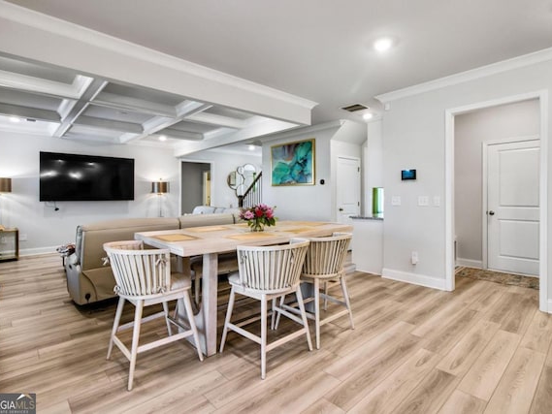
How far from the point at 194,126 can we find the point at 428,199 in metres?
4.57

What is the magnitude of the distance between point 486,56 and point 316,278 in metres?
2.79

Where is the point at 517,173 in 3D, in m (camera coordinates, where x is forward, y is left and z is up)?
(4.16, -3.43, 0.48)

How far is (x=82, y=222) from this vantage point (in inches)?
267

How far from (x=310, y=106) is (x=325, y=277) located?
9.52ft

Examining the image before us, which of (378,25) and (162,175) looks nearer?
(378,25)

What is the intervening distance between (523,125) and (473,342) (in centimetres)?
340

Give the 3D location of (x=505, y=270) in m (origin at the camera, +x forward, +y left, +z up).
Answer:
(4.31, -3.38, -0.94)

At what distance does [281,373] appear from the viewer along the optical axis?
6.46ft

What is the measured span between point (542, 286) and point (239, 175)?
24.1 ft

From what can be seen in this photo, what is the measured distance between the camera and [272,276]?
2027mm

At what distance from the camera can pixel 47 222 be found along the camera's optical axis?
6.28 metres

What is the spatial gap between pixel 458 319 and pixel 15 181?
7629mm

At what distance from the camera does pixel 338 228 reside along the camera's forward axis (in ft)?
9.92

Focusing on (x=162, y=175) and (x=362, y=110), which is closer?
(x=362, y=110)

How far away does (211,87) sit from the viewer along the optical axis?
3383mm

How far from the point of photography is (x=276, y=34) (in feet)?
8.48

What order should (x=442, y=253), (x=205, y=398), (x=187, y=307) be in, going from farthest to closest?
(x=442, y=253)
(x=187, y=307)
(x=205, y=398)

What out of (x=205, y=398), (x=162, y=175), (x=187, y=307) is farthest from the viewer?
(x=162, y=175)

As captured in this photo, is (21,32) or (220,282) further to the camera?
(220,282)

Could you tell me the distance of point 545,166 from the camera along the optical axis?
2.86m

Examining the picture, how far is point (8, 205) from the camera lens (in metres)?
5.90

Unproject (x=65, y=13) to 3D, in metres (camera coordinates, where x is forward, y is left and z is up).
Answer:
(2.30, 1.58, 1.46)
